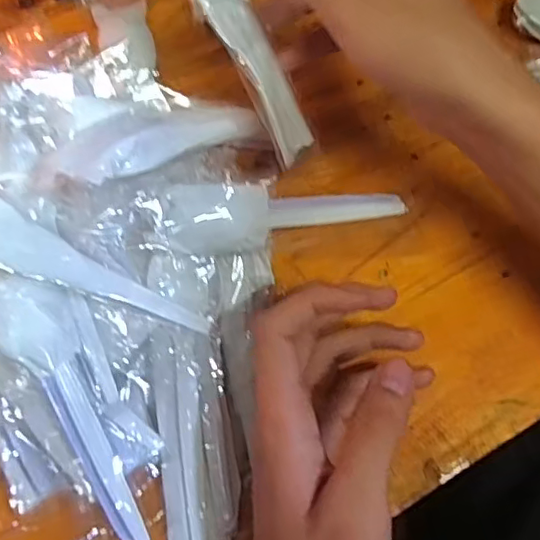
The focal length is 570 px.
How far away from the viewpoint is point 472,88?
0.768 feet

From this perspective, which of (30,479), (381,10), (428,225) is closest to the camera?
(381,10)

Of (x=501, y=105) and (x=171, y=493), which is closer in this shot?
(x=501, y=105)

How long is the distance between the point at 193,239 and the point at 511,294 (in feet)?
0.619

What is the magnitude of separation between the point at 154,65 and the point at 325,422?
248 mm

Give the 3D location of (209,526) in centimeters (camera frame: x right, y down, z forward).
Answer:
(-3.0, 12.3, 29.9)

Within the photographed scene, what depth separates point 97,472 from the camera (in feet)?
0.927

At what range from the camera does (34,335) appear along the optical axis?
0.269 metres

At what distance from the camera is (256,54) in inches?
11.56

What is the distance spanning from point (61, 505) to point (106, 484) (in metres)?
0.030

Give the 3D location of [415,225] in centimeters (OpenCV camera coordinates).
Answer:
(9.0, -2.9, 35.4)

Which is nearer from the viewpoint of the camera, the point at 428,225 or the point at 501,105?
the point at 501,105

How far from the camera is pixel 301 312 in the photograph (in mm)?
261

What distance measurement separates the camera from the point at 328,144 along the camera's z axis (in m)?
0.371

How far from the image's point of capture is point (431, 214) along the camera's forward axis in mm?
358

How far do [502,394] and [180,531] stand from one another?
18.3cm

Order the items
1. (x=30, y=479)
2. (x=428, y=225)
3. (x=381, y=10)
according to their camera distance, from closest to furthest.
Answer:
(x=381, y=10)
(x=30, y=479)
(x=428, y=225)

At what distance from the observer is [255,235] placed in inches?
12.04

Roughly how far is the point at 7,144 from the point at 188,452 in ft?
0.588

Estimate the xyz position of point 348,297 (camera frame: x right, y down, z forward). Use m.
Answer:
(0.035, 0.011, 0.263)

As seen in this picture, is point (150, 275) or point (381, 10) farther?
point (150, 275)

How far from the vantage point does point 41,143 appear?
28.6 cm

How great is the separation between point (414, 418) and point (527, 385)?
0.066 m
